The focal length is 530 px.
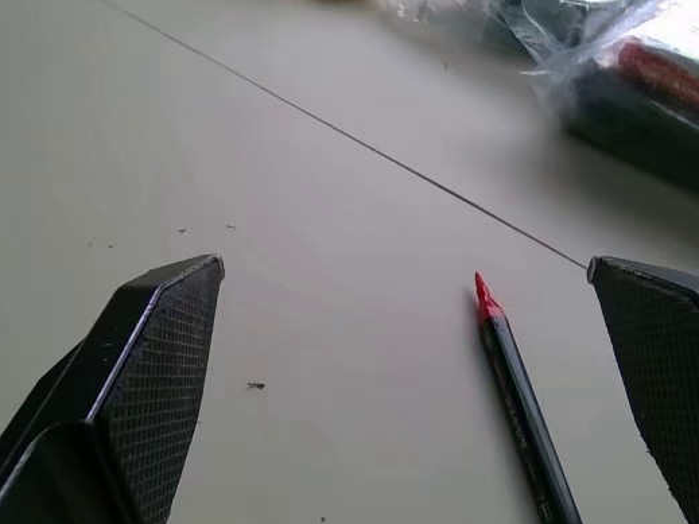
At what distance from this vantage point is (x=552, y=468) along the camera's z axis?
0.17 metres

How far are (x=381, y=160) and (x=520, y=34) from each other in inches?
7.24

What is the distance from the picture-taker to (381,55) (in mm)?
397

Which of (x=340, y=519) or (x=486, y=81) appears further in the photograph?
(x=486, y=81)

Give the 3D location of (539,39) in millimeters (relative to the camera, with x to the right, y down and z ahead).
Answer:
(139, -164, 389)

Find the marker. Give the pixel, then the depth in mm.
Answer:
[523,419], 188 mm

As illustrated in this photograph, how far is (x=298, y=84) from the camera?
351 millimetres

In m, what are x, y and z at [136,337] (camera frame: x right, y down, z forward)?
(-0.027, 0.010, 0.067)

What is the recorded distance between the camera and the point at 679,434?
77 mm

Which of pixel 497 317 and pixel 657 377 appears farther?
pixel 497 317

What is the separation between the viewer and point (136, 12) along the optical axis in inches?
15.69

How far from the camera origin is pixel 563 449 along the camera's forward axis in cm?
18.5

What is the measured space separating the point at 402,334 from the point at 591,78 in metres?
0.20

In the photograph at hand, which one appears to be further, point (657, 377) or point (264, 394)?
point (264, 394)

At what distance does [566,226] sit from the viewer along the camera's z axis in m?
0.28

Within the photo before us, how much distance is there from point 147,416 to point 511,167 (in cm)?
28.3

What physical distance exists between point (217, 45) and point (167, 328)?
0.35 metres

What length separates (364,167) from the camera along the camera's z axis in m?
0.29
